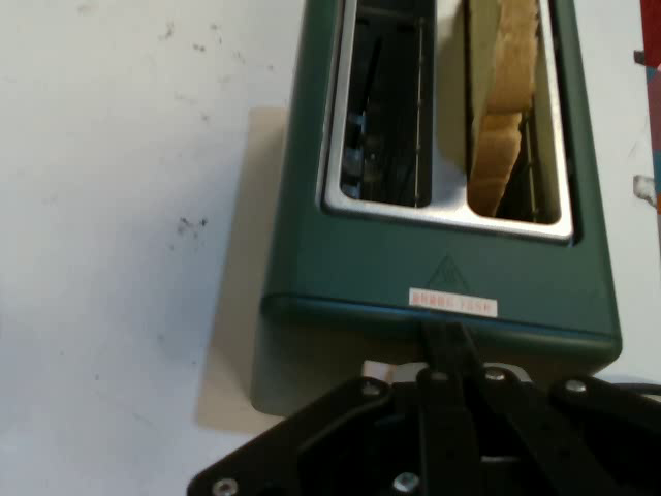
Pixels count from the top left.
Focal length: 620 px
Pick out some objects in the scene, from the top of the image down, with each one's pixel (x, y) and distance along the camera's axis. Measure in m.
bread slice: [503, 41], 0.207 m
green toaster: [378, 237], 0.215 m

